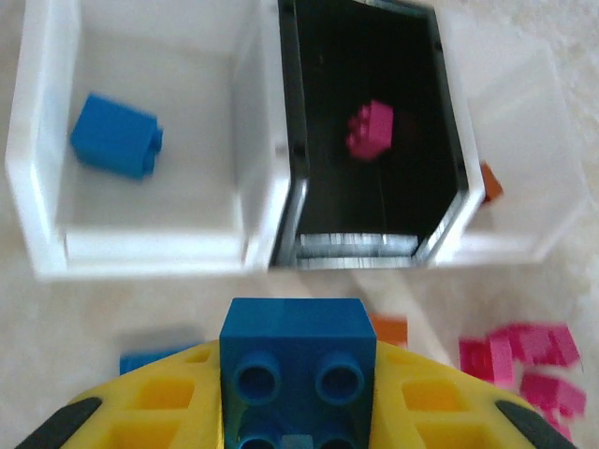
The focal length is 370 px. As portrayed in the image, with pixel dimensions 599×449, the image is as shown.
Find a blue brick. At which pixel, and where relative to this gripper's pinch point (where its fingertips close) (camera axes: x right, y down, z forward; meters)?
[298,359], offset (0.000, -0.008, -0.020)

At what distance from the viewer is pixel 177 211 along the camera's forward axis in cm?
24.1

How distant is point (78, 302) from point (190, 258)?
7.2 cm

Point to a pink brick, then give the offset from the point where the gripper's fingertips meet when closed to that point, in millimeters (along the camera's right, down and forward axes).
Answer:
[372, 129], offset (58, -107, 180)

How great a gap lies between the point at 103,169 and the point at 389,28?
220 millimetres

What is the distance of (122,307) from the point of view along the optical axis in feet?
0.714

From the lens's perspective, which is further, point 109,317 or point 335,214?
point 335,214

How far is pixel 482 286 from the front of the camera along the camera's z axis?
1.053 feet

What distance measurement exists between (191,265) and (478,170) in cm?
18.9

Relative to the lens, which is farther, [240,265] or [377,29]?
[377,29]

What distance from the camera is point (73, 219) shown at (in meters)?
0.216

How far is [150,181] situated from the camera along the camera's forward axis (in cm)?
23.8

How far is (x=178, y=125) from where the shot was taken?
0.833 feet

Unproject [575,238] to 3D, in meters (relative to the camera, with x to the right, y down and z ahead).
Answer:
(0.296, 0.011, 0.382)

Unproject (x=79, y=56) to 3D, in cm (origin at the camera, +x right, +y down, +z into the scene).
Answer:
(-13.1, -10.5, 22.3)

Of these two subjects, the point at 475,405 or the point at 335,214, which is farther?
the point at 335,214

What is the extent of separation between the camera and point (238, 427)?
2.99 inches

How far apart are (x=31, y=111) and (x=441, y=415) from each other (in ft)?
0.596

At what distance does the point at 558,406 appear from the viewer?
11.16 inches
